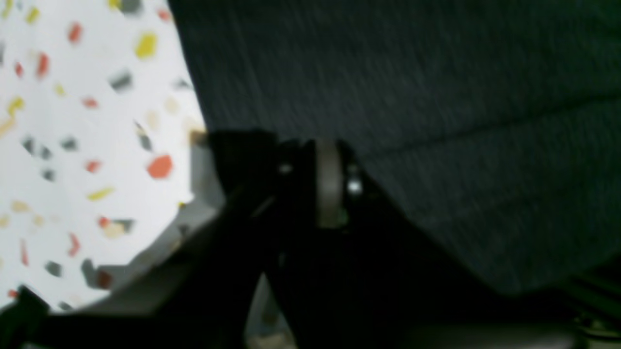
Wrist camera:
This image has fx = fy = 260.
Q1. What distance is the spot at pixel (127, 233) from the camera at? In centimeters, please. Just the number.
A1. 12.8

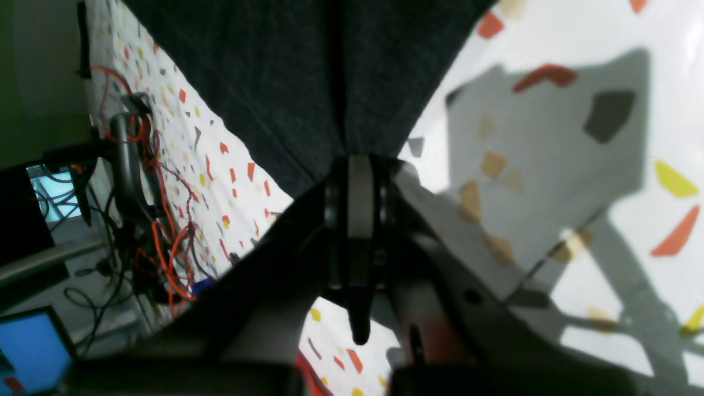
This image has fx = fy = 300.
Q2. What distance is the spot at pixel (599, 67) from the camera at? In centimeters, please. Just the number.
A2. 7.2

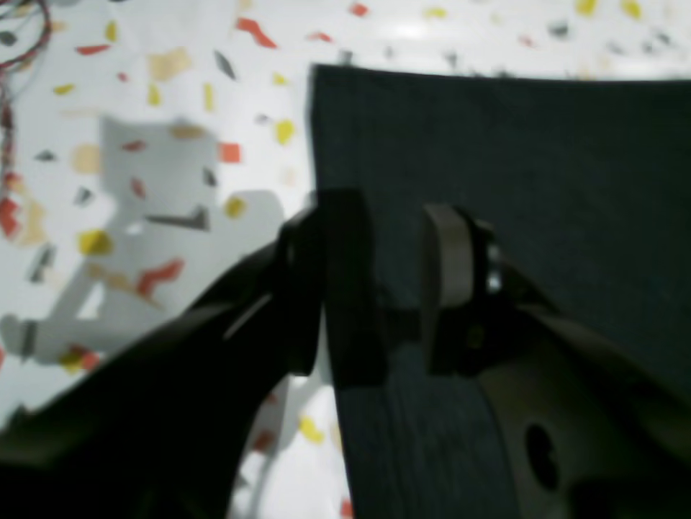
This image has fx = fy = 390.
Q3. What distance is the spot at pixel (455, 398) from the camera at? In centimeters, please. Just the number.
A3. 15.5

